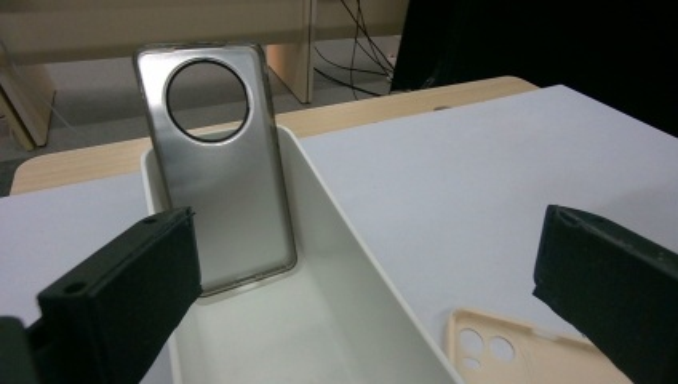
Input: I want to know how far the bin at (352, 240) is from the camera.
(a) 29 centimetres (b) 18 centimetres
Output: b
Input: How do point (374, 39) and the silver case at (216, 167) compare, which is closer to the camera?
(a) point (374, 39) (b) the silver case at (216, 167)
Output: b
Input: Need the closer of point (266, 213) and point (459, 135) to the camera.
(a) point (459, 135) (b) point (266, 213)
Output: b
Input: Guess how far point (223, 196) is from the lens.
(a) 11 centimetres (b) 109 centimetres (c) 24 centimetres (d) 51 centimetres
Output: c
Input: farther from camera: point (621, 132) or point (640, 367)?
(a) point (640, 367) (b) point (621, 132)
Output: b
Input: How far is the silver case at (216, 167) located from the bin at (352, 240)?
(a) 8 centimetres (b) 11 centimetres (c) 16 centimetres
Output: b
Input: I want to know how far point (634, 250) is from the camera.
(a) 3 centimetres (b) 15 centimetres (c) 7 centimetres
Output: c
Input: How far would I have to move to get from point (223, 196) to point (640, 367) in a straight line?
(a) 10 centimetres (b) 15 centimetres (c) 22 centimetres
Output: c
